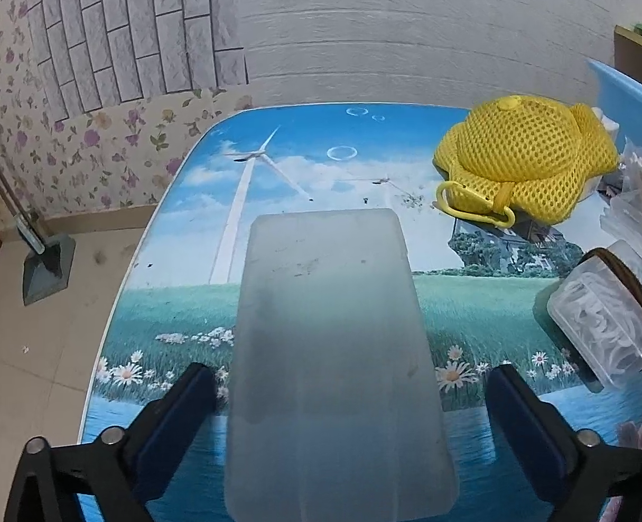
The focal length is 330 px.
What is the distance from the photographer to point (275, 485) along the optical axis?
7.4 centimetres

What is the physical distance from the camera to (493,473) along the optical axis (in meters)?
0.083

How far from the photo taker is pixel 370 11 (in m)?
0.517

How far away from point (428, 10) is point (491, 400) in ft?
2.353

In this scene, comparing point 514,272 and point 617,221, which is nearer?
point 514,272

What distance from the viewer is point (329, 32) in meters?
0.561

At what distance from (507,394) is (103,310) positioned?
103.9 centimetres

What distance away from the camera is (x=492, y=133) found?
148 mm

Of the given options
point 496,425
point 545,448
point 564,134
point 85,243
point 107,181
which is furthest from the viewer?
point 85,243

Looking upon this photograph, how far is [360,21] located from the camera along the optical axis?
0.536m

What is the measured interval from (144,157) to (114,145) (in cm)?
11.3

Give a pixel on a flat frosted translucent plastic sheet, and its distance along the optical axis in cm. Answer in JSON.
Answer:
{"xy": [331, 369], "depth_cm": 9.3}

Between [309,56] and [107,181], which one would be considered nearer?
[309,56]

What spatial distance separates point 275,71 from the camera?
0.637 meters

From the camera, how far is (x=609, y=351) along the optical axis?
0.086 meters

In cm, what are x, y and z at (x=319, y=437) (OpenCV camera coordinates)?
(-0.1, 4.9, 8.1)

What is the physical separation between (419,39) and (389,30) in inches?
2.67

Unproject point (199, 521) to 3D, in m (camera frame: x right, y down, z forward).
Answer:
(-0.044, 0.088, 0.079)

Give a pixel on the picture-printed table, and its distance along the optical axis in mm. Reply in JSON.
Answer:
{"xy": [178, 289], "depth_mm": 148}
